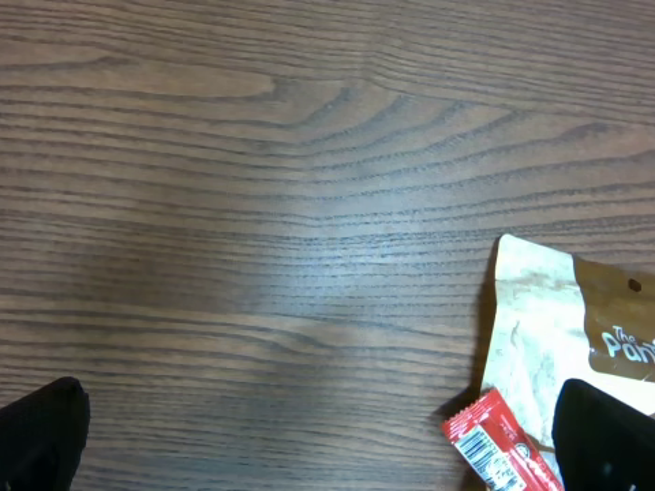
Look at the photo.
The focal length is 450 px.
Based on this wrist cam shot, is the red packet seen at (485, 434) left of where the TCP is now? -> No
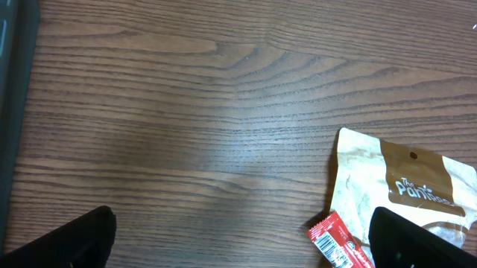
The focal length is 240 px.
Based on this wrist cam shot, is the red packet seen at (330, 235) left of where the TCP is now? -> No
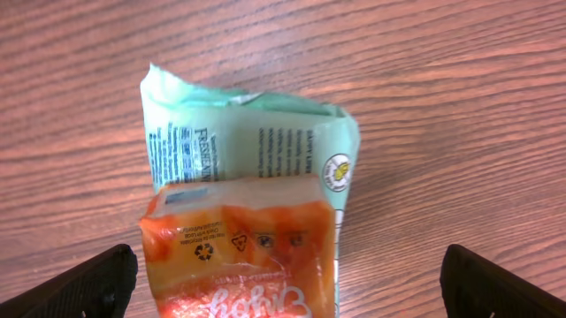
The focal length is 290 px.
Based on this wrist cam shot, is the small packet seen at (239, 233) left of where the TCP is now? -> Yes
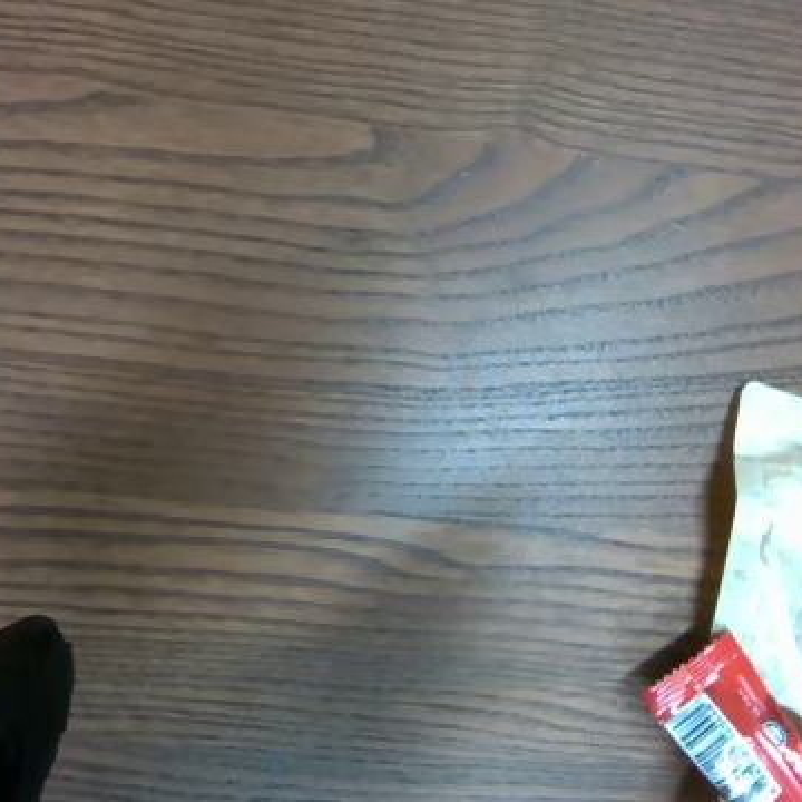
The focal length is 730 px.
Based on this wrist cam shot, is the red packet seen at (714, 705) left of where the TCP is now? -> No
